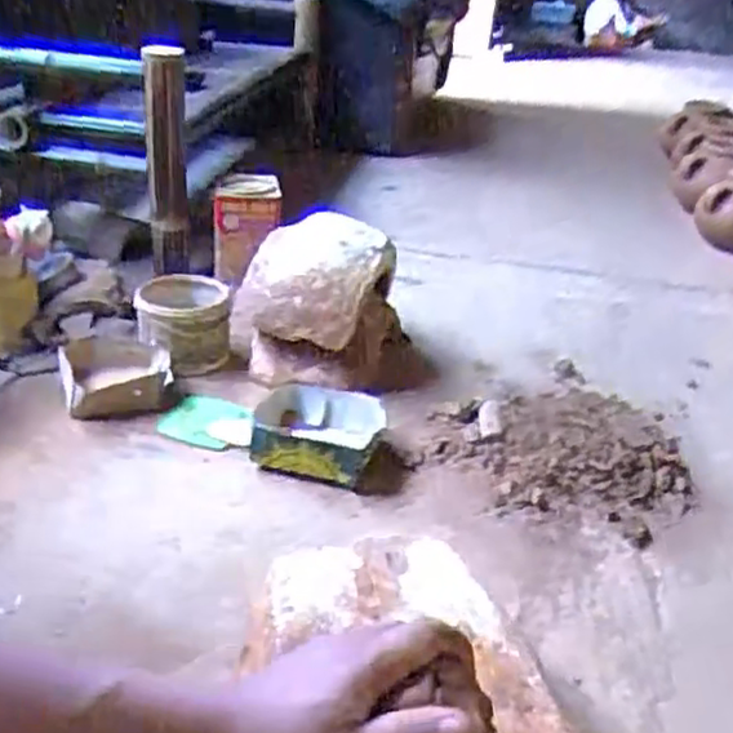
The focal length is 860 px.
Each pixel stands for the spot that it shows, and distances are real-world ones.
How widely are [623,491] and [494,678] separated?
0.873 metres

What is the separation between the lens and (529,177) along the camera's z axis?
9.125ft

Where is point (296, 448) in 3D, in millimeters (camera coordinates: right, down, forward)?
(-108, 126, 1306)

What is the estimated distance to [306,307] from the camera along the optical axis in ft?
4.819

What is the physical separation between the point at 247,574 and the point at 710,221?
170.3 cm

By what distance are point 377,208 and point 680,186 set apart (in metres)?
0.846

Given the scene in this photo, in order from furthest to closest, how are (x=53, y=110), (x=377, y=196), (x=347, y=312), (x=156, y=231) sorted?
(x=377, y=196) → (x=156, y=231) → (x=53, y=110) → (x=347, y=312)

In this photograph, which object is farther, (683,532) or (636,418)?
(636,418)

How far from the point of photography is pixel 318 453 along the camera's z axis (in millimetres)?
1304

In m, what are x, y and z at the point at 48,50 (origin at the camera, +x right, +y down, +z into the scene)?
(-0.603, -0.598, 1.616)

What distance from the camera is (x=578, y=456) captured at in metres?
1.343

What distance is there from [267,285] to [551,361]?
0.632 m

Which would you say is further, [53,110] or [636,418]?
[53,110]

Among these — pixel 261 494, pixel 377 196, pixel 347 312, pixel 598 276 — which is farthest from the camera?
pixel 377 196

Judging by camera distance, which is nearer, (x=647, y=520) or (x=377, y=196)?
(x=647, y=520)

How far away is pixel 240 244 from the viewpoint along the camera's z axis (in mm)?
1871

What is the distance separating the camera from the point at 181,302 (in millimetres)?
1551

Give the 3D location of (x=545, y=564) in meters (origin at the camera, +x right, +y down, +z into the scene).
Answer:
(0.242, 0.269, 1.171)

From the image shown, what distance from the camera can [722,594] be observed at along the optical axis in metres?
1.168

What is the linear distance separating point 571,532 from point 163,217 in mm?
1111

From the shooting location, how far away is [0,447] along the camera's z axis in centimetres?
135.6

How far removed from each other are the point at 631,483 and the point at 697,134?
1676 millimetres

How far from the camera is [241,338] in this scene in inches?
60.02
